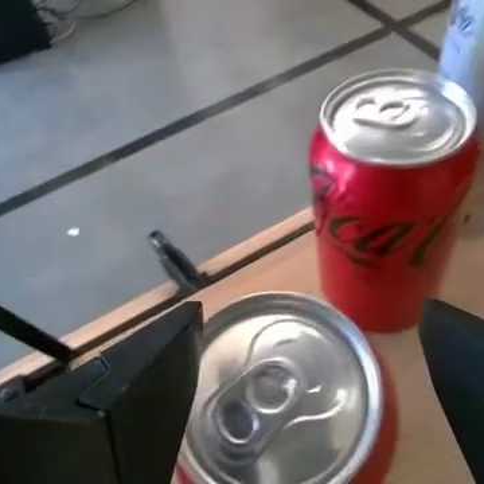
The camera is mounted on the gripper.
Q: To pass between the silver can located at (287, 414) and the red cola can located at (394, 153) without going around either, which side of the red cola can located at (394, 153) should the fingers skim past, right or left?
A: left
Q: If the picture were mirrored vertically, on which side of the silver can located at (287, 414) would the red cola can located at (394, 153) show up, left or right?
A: right
